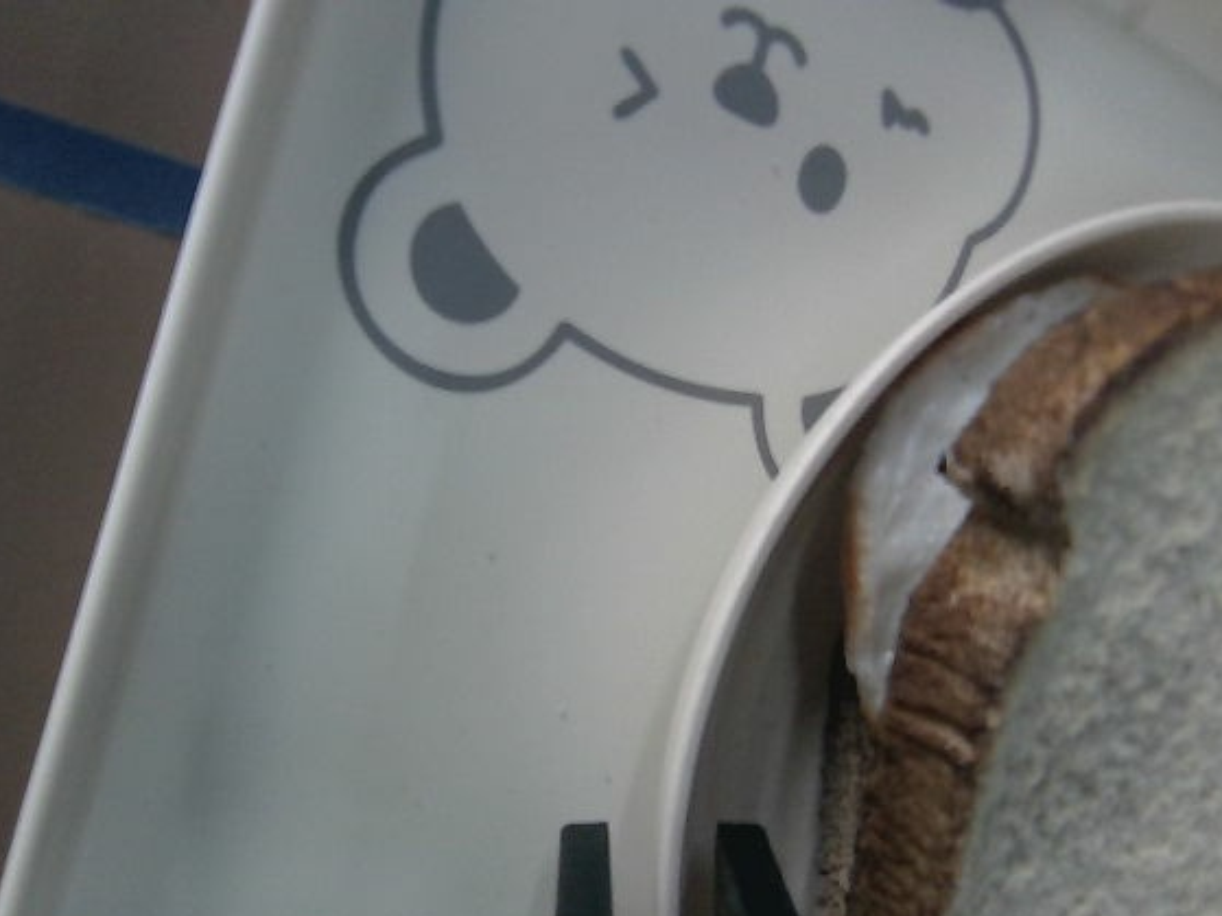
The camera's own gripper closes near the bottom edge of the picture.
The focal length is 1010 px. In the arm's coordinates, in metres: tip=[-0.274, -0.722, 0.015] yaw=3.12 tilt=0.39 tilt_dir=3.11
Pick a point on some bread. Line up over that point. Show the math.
Bread: pixel (1070, 799)
Spot straight below the gripper: (661, 892)
Error right in the picture ≈ 0.047 m
Error up in the picture ≈ 0.021 m
Picture right, in the arm's axes = (cos(yaw), sin(yaw)) = (cos(3.12), sin(3.12)) = (-1.000, 0.022)
Picture up, in the arm's axes = (-sin(yaw), cos(yaw)) = (-0.022, -1.000)
Move = error right * picture right + error up * picture up = 0.047 * (-1.000, 0.022) + 0.021 * (-0.022, -1.000) = (-0.047, -0.020) m
New position = tip + move = (-0.274, -0.722) + (-0.047, -0.020) = (-0.321, -0.742) m
Distance to move = sqrt((-0.047)^2 + (-0.020)^2) = 0.051 m
Lined up to begin with (within 0.02 m)? 0.051 >= 0.02, so no
